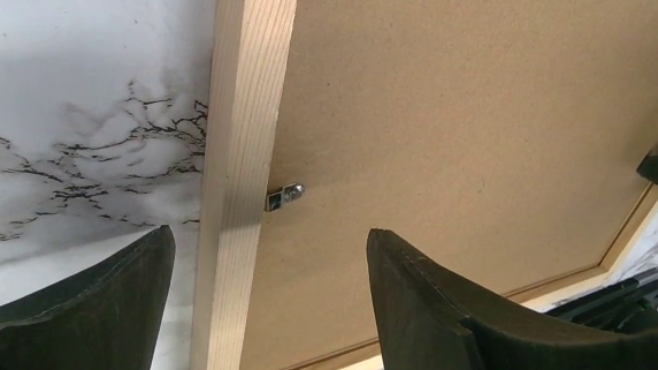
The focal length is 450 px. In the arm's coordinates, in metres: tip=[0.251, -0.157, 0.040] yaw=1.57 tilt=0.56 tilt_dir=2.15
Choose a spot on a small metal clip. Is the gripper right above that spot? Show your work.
Small metal clip: pixel (291, 193)
Spot straight below the gripper: (263, 227)
Gap right in the image ≈ 0.017 m
Gap up in the image ≈ 0.001 m
Image right, in the arm's axes = (cos(yaw), sin(yaw)) = (cos(1.57), sin(1.57)) = (0.001, 1.000)
Image up, in the arm's axes = (-sin(yaw), cos(yaw)) = (-1.000, 0.001)
Move = gap right * image right + gap up * image up = 0.017 * (0.001, 1.000) + 0.001 * (-1.000, 0.001) = (-0.001, 0.017) m
Target = tip + move = (0.251, -0.157) + (-0.001, 0.017) = (0.250, -0.140) m
Length of the move = sqrt((-0.001)^2 + 0.017^2) = 0.017 m
Lined up (within 0.02 m)? 0.017 < 0.02, so yes
